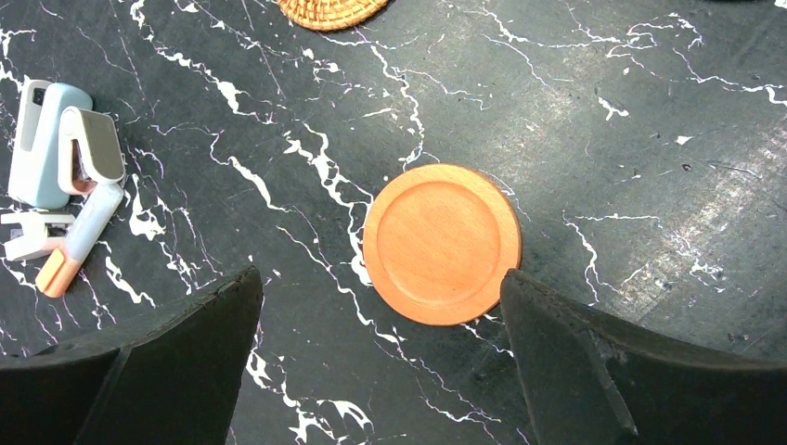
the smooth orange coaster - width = 8.9 centimeters
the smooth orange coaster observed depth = 22.4 centimeters
